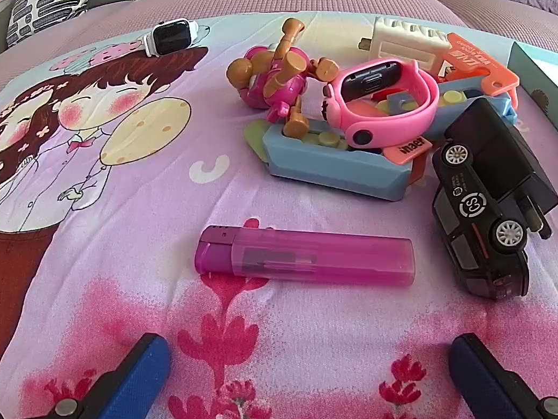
(1) If columns are counted from the image's left edge, is the black toy car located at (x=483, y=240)'s column number minus the pink lighter's negative or positive?
Solution: positive
(2) After a pan to centre the black toy car that stops halfway, on which side of centre does the black toy car remain, right or left?
Solution: right
